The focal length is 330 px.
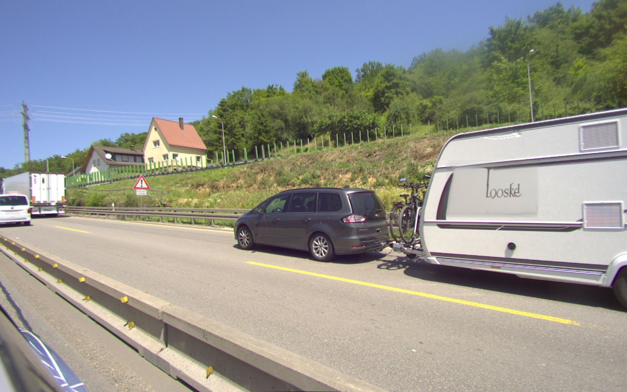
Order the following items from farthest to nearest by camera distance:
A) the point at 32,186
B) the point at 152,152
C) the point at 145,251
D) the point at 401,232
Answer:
the point at 152,152 → the point at 32,186 → the point at 145,251 → the point at 401,232

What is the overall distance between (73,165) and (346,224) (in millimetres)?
71071

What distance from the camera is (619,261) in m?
4.05

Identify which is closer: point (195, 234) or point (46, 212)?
point (195, 234)

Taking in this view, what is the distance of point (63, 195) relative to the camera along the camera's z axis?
28653mm

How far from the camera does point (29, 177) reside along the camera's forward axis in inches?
1099

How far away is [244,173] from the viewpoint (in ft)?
91.0

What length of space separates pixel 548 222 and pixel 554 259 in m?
0.50

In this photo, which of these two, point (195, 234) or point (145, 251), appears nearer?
point (145, 251)

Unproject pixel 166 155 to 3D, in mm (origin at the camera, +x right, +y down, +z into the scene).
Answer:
(-24256, -6443, 55694)

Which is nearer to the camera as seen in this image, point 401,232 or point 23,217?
point 401,232

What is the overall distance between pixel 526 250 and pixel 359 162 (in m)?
17.6

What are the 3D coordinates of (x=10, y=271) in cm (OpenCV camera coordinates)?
(-652, 164, 712)

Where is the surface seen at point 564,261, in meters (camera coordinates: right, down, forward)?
(3.44, 0.87, 4.37)

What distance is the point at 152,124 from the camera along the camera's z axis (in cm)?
5742

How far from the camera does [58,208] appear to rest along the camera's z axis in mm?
28475

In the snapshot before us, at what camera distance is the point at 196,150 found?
5944 centimetres

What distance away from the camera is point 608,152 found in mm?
4069

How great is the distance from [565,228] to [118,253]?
33.6ft

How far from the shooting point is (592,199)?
4.28 meters

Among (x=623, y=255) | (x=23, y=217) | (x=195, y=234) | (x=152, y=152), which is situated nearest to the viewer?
(x=623, y=255)

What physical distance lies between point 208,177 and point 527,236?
29.4 metres

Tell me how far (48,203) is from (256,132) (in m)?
31.7
